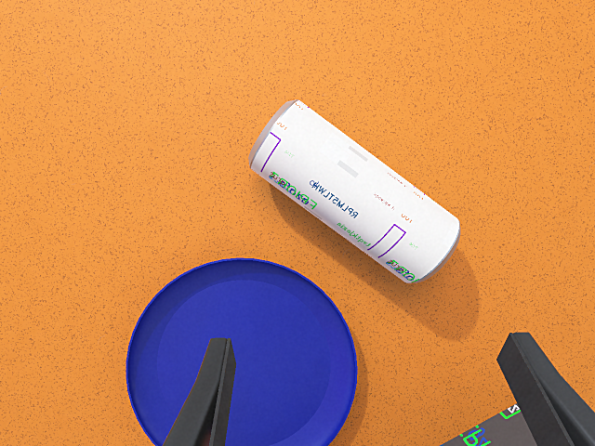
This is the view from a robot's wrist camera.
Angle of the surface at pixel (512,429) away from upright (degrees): 0
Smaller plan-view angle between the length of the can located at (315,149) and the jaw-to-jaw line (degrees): 38
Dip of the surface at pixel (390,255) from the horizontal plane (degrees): 46
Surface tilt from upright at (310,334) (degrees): 90
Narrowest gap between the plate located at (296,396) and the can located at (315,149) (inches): 1.5
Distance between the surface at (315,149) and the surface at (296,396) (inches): 7.0
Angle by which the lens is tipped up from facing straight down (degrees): 3
